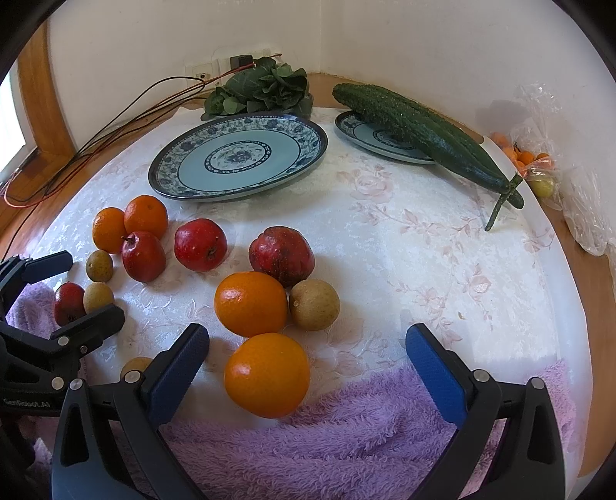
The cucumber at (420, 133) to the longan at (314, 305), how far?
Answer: 19 cm
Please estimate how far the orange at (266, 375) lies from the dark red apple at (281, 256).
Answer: 6 cm
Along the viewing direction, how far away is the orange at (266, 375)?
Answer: 8 cm
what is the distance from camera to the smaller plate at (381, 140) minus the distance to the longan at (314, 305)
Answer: 14 cm
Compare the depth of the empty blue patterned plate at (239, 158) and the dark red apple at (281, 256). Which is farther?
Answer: the empty blue patterned plate
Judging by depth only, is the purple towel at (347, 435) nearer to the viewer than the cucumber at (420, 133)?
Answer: yes
